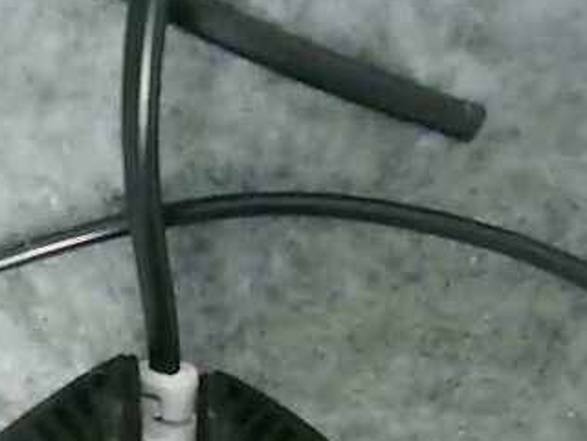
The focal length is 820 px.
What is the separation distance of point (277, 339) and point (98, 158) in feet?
0.123

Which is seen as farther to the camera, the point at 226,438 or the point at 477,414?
the point at 477,414

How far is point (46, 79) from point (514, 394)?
0.084 metres

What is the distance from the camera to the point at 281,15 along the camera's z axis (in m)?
0.111

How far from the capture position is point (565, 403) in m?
0.131

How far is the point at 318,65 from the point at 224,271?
3.2 centimetres

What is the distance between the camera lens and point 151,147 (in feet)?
0.340

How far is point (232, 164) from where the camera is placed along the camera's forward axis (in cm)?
11.6

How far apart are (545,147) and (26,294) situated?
0.077 m

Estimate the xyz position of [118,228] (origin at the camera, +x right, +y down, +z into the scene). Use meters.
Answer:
(-0.025, 0.001, 0.115)

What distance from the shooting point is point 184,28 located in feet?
0.357

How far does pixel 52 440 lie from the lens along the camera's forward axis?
0.101 metres

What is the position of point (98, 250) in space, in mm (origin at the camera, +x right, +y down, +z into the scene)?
(-28, 4, 118)

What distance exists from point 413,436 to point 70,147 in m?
0.069

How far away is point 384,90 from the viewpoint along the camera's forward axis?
11.3 cm

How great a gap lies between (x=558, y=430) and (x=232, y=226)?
0.061 metres

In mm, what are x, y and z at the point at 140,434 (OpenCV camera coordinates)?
(-21, 30, 114)

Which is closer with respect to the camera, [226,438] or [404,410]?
[226,438]

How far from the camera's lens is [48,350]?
122 mm

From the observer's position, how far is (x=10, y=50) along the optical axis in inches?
4.30
